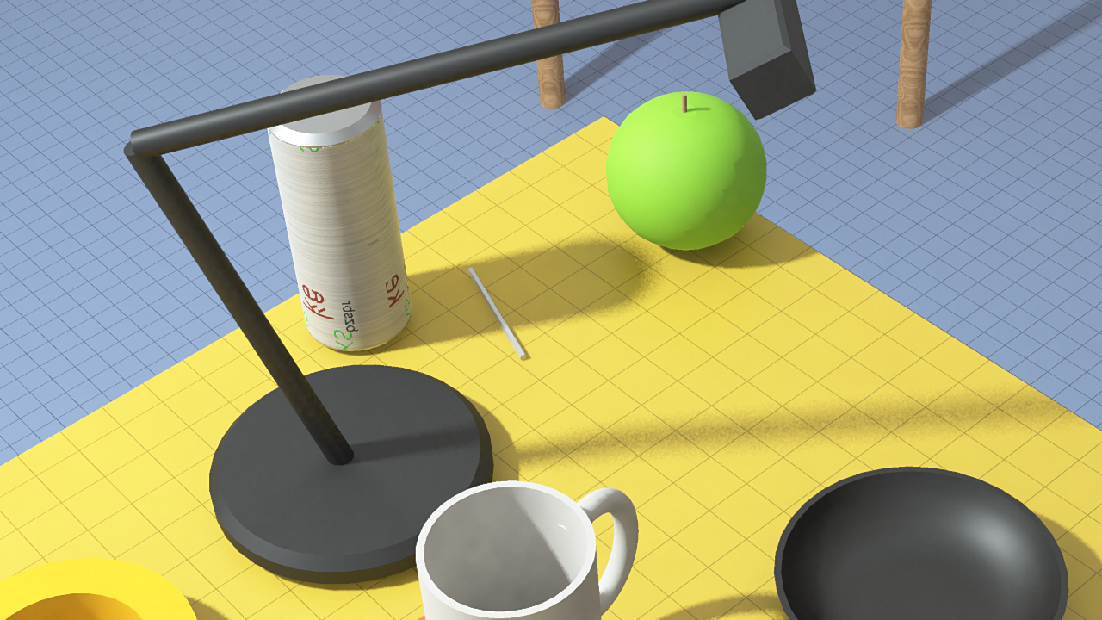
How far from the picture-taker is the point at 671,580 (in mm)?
878

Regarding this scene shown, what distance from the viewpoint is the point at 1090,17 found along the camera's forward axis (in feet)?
7.366

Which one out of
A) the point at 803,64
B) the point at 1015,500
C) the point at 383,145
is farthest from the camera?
the point at 383,145

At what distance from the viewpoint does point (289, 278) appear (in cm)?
200.5

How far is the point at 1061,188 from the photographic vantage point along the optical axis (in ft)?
6.665

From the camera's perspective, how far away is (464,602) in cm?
82.3

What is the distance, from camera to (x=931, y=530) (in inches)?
34.70

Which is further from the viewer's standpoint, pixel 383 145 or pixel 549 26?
pixel 383 145

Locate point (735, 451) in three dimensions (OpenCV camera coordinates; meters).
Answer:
(0.085, 0.065, 0.932)

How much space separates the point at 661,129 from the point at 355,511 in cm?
24.7

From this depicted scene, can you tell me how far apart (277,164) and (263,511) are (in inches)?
6.26

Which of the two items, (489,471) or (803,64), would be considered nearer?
(803,64)

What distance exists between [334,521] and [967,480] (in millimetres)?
276

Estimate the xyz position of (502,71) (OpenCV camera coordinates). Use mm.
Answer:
(-54, -263, 2242)

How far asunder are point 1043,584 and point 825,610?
0.298 feet

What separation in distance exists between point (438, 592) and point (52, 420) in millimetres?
1200

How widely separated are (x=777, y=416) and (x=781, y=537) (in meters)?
0.099

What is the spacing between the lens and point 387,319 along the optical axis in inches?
38.89

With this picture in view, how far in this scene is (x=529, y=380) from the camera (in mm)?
976

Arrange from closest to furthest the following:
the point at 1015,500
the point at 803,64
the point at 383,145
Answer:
the point at 803,64 → the point at 1015,500 → the point at 383,145

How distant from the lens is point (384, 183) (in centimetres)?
94.3

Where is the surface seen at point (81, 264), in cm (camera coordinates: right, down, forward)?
(-47.1, -4.5, 204.1)
